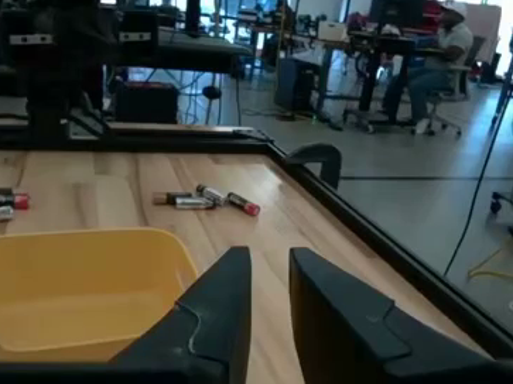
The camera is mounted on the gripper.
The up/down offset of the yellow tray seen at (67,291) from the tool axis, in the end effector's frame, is 15.1 cm down.
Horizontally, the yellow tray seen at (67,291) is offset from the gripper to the left.
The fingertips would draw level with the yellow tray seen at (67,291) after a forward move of 22.3 cm.
